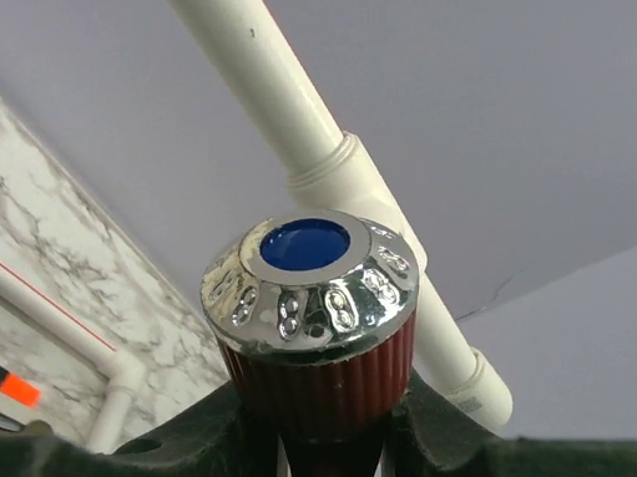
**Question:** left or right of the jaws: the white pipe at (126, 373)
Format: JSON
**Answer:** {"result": "left"}

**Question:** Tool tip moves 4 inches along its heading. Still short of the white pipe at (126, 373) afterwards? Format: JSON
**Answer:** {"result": true}

